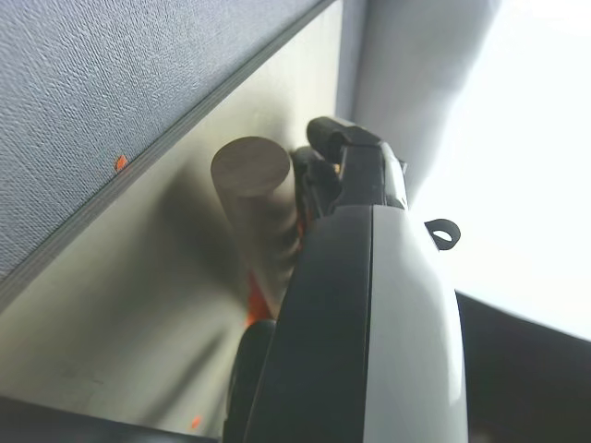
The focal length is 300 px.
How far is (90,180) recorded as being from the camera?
82 millimetres

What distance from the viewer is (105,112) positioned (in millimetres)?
79

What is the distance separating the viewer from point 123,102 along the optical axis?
0.08 metres

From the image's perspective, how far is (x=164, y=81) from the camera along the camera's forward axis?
0.09 metres

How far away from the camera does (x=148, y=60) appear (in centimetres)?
8.5

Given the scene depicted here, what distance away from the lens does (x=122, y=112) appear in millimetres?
84

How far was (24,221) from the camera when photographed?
0.07m

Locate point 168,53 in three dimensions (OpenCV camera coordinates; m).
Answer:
(-0.044, -0.055, 0.091)

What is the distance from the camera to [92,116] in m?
0.08

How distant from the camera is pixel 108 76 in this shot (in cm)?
7.7
